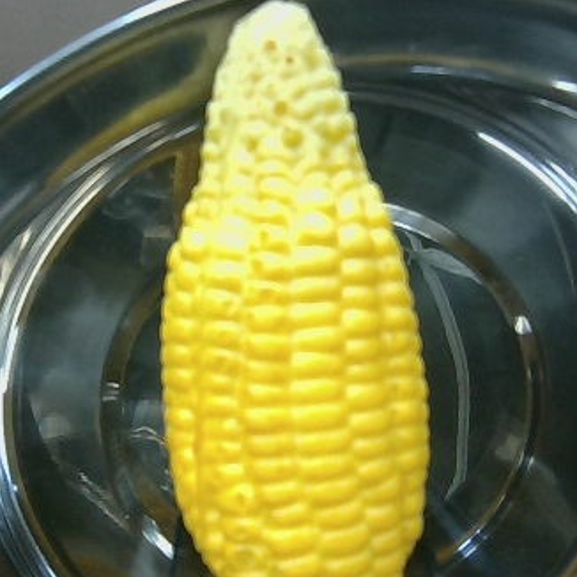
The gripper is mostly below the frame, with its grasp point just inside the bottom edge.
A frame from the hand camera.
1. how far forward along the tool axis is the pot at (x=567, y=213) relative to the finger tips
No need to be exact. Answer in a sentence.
Counting only the direction the gripper points, the pot at (x=567, y=213) is ahead of the jaw tips by 6 cm.
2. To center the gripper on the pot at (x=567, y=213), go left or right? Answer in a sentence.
The side of the gripper that the pot at (x=567, y=213) is on is the right.
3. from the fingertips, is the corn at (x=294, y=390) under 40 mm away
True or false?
false
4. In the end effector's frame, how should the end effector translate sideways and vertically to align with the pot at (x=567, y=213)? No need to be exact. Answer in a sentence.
Aligning the claw with the pot at (x=567, y=213) in gripper coordinates takes 8 cm to the right and 7 cm up.
